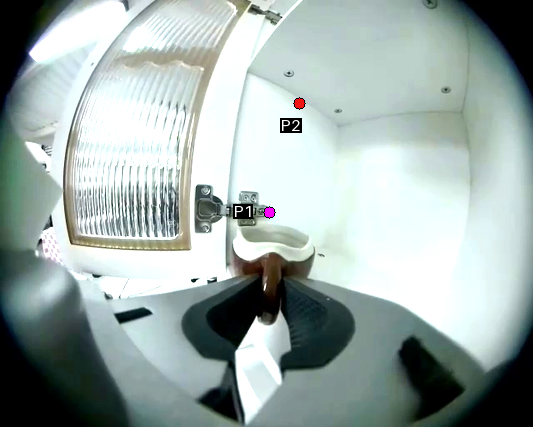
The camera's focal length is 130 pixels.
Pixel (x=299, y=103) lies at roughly 18.6 cm from the camera.
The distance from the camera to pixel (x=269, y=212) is 19.1 cm.
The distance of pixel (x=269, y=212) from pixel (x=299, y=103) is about 20.8 cm.
